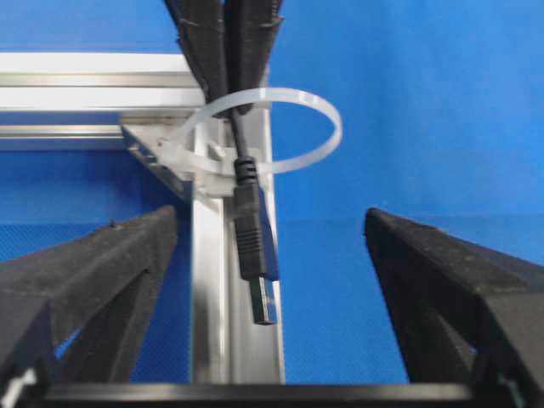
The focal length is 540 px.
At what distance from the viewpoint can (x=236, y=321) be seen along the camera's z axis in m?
0.176

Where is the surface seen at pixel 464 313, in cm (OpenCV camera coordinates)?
(3.4, 1.9, 9.0)

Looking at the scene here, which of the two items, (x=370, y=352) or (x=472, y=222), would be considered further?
(x=472, y=222)

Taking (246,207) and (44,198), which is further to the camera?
(44,198)

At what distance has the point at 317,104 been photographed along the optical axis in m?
0.161

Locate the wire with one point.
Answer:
(252, 229)

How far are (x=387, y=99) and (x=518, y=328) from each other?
0.659ft

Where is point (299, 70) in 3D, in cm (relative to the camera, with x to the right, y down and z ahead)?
(1.9, -6.5, 26.8)

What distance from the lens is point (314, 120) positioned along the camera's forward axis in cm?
25.4

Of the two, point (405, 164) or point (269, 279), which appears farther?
point (405, 164)

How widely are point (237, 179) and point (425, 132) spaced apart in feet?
0.421

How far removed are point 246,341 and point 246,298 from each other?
15 millimetres

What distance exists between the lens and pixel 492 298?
83mm

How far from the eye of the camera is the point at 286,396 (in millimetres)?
68

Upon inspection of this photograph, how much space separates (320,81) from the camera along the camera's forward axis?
266mm

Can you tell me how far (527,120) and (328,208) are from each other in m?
0.115

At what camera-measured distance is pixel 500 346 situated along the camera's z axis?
0.077 meters

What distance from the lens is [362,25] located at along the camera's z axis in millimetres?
286
